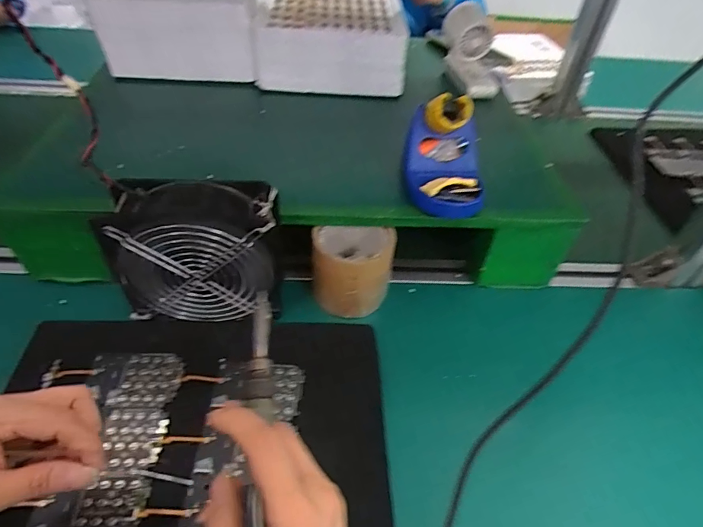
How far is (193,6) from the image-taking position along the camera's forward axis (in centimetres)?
55.4

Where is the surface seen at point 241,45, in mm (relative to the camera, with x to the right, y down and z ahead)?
(-150, -299, 611)

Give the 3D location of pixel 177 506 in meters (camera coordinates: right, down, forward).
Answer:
(-0.135, 0.188, 0.345)

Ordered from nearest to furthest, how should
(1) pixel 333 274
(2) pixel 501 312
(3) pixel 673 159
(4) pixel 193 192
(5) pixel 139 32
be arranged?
(4) pixel 193 192
(1) pixel 333 274
(2) pixel 501 312
(5) pixel 139 32
(3) pixel 673 159

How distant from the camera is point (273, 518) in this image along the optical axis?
8.83 inches

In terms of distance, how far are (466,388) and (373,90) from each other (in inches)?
16.51

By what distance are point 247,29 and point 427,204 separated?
1.143 feet

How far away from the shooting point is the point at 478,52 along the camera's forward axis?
0.636 metres

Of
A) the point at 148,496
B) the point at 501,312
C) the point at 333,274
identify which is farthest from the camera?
the point at 501,312

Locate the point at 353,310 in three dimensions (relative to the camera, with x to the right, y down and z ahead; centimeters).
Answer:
(0.3, 5.1, 48.4)

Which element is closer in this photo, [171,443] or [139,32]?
[171,443]

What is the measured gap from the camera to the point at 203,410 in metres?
0.397

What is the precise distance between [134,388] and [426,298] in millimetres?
328

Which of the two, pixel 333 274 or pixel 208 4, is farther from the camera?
pixel 208 4

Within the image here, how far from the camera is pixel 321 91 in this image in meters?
0.636

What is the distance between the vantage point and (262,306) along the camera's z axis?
17.98 inches

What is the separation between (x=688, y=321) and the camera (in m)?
0.504

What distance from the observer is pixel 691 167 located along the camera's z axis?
0.705 metres

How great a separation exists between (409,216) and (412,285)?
0.115 m

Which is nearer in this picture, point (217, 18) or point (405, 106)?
point (217, 18)

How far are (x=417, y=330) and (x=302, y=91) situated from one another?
37.3cm

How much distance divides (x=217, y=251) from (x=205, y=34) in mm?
361

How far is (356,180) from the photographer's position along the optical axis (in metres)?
0.702
